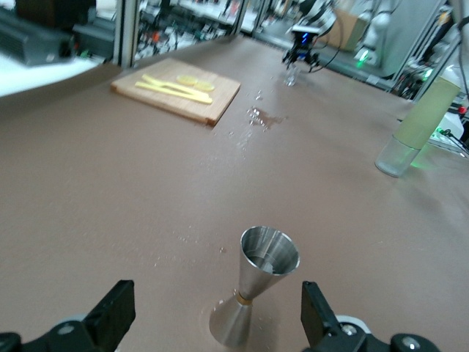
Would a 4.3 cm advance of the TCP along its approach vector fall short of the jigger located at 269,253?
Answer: yes
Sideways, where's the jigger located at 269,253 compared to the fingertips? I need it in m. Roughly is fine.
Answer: 0.04 to the right
